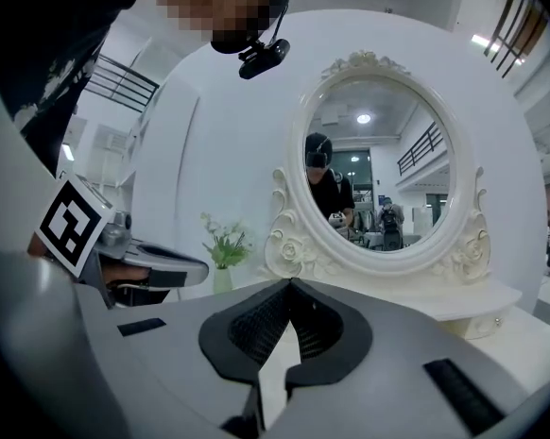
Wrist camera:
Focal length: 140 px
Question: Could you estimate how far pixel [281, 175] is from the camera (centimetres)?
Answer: 37.9 centimetres

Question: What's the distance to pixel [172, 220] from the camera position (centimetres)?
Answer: 72.5 centimetres

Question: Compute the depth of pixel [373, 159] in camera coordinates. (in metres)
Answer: 0.322 metres

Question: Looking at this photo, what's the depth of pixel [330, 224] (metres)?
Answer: 0.323 metres

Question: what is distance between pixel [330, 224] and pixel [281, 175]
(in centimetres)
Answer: 18.5 centimetres

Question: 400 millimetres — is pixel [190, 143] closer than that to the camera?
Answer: no

